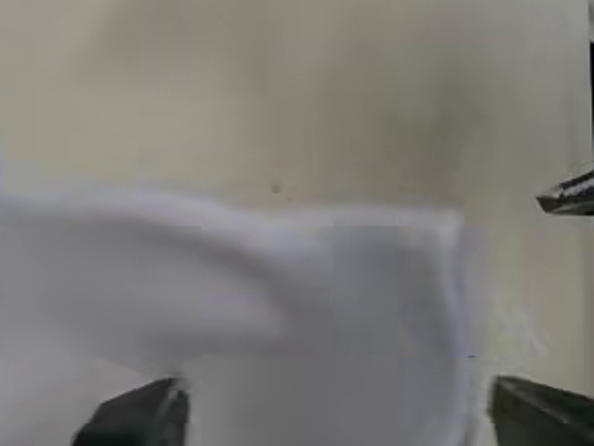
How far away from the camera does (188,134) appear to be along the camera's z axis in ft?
0.618

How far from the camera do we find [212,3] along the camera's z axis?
0.230 metres

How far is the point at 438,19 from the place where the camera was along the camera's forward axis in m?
0.322

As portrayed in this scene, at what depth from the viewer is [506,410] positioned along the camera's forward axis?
0.309 feet

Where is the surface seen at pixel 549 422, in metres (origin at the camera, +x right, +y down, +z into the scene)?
(0.026, 0.020, 0.082)

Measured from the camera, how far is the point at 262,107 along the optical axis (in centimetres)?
21.4

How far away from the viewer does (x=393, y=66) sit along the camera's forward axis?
0.275 meters

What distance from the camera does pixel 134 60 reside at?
19.5 centimetres

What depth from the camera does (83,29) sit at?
19.0 cm

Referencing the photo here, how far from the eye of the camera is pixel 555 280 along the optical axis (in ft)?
0.852

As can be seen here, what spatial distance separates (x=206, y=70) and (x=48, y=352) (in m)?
0.104

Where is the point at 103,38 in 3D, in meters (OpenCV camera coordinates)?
(-0.045, -0.042, 0.193)

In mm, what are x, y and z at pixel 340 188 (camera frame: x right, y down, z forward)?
(11, -8, 212)

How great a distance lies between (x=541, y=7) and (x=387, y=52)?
162mm
